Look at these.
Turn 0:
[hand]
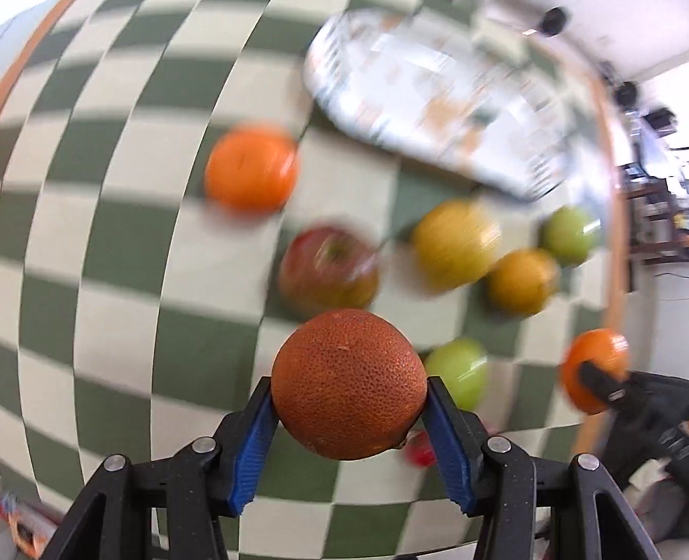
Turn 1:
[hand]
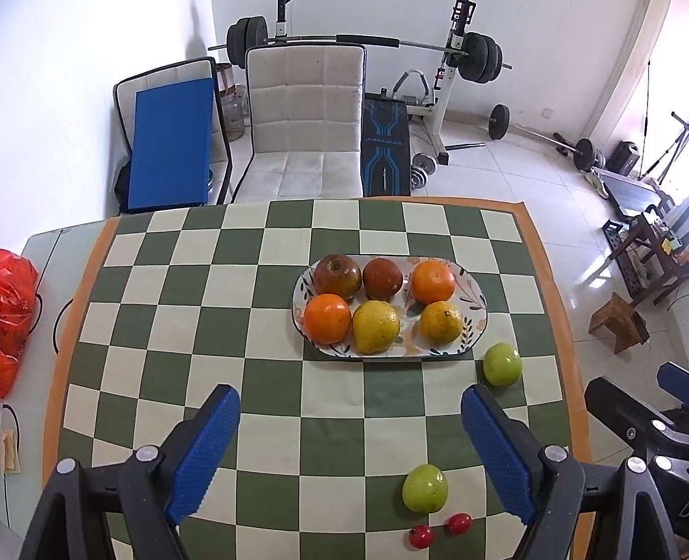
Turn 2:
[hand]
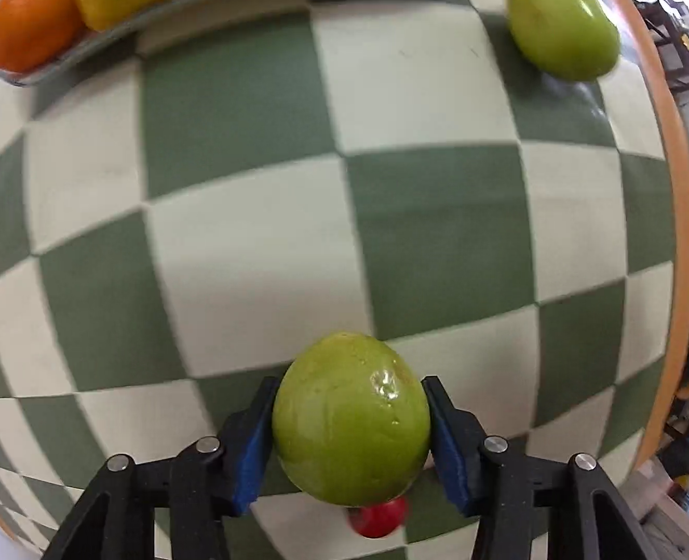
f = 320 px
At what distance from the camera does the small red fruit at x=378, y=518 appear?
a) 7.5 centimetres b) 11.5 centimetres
b

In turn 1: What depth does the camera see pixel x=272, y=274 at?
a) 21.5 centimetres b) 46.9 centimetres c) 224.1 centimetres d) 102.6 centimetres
b

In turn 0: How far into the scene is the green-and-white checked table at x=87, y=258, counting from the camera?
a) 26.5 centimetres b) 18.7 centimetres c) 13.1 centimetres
b

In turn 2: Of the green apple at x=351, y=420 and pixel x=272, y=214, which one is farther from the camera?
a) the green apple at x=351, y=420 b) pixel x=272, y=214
b

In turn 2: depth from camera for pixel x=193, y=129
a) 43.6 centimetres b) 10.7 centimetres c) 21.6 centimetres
b

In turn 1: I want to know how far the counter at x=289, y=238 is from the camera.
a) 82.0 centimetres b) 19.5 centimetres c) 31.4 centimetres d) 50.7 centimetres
d

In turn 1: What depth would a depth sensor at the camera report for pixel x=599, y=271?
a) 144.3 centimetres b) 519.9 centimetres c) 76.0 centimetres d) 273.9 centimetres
a

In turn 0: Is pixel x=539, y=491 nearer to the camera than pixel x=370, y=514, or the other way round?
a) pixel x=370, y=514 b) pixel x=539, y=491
b

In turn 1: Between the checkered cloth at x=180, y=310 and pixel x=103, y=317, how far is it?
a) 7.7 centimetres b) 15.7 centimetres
b

